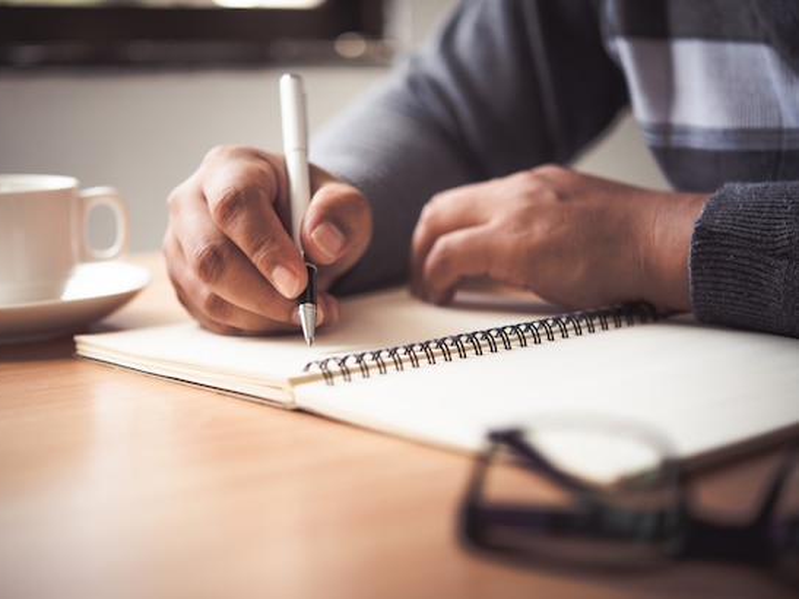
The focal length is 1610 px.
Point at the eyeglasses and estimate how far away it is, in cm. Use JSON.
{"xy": [614, 504], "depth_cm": 52.7}
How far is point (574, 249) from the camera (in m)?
0.791
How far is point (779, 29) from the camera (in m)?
0.882
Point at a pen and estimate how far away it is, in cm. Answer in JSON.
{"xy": [297, 183], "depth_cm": 77.0}
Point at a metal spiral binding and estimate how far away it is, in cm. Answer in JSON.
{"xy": [482, 342], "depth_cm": 70.7}
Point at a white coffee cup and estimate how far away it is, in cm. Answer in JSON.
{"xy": [0, 235], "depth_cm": 78.8}
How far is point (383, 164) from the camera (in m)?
0.949
